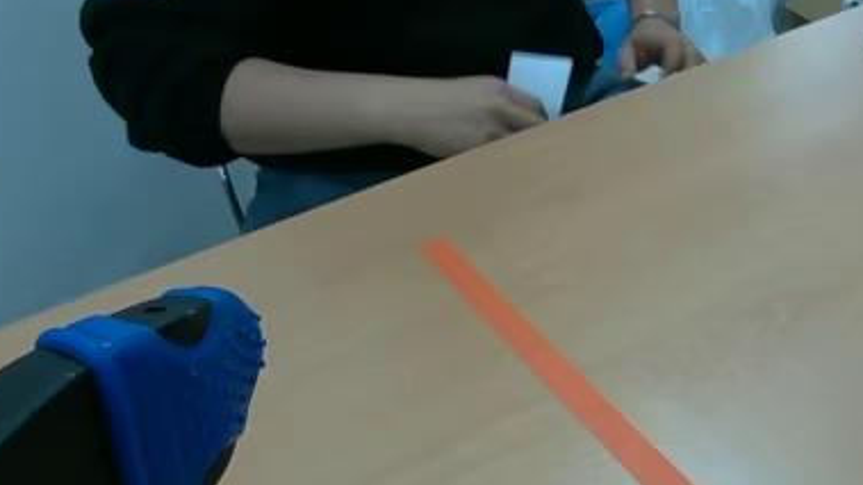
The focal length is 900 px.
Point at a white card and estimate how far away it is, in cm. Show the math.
Location: (545, 74)
Edge pixels: (509, 78), (568, 89)
Span in the image = sqrt((568 - 509)**2 + (89 - 78)**2) = 60 px
True span ~ 5.7 cm
Distance = focal length * true span / span in the image = 900 * 5.7 / 60 = 85.5 cm
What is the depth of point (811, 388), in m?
0.466
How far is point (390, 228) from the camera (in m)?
0.626
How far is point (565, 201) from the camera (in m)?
0.632
